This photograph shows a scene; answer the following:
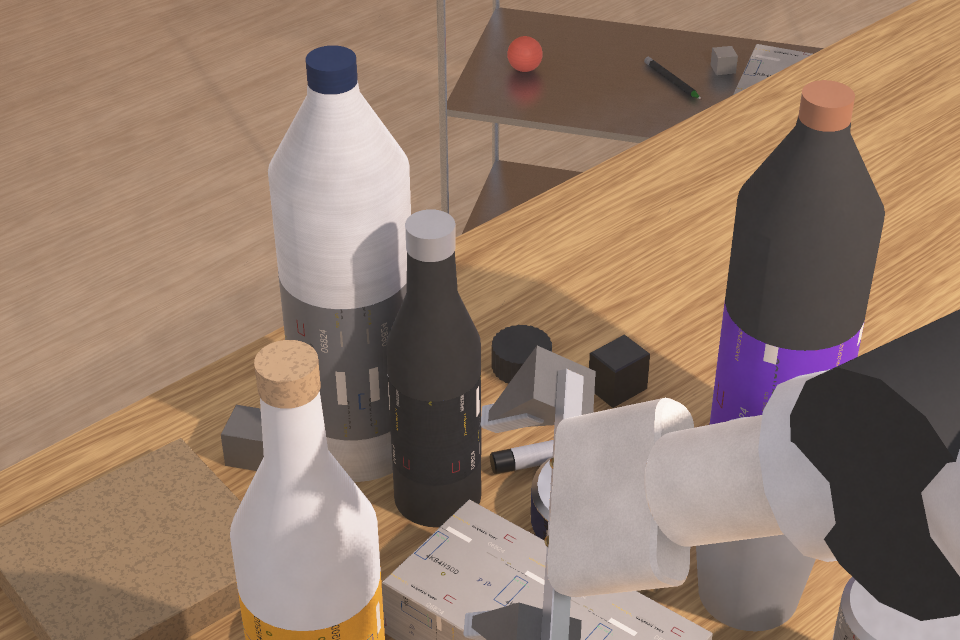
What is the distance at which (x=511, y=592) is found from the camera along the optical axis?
97.2 centimetres

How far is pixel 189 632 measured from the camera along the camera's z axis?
100.6 cm

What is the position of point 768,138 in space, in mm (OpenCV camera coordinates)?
(260, -163, 1445)

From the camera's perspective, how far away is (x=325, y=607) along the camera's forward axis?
0.81 metres

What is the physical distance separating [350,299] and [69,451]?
267 millimetres

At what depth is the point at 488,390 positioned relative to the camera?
1.19 m

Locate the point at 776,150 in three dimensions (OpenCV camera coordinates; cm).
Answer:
(17.5, -10.0, 94.8)

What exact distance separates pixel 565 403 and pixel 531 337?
1.651ft

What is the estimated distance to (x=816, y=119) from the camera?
2.995 feet

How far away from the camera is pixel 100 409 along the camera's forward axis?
2502mm

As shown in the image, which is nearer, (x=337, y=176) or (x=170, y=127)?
(x=337, y=176)

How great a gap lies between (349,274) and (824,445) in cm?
49.4

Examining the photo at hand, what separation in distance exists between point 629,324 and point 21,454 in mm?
1445

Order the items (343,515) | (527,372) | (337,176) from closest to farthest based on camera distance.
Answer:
1. (527,372)
2. (343,515)
3. (337,176)

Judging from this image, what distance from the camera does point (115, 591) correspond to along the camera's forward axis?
3.290 feet

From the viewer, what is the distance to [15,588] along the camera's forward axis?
100.5cm

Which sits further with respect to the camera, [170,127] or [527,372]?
[170,127]
